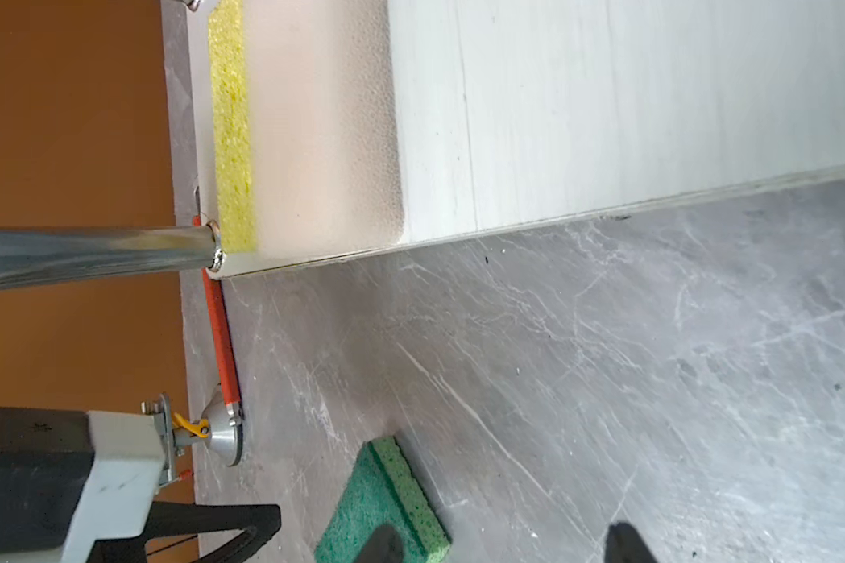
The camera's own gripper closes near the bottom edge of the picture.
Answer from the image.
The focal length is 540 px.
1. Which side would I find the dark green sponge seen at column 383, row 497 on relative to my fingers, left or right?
Left!
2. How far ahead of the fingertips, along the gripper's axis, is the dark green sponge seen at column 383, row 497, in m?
0.156 m.
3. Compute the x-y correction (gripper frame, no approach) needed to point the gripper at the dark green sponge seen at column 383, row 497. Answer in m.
Left: 0.071 m and down: 0.171 m.
